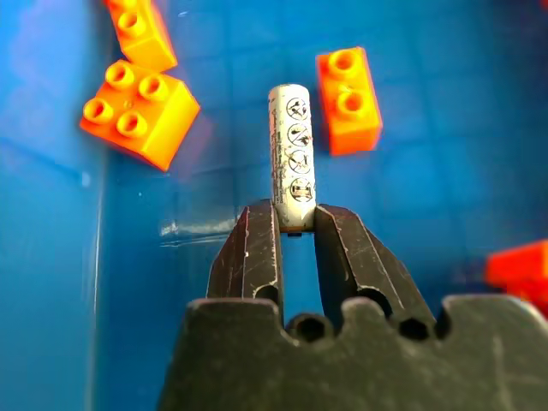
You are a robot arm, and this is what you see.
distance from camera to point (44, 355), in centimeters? Around 9.0cm.
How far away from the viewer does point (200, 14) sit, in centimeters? Around 14.8cm.
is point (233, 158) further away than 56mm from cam Yes.
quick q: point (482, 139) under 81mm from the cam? No.
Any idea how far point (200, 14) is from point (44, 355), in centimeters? Around 14.1cm.
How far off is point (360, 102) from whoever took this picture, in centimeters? Around 10.4cm.
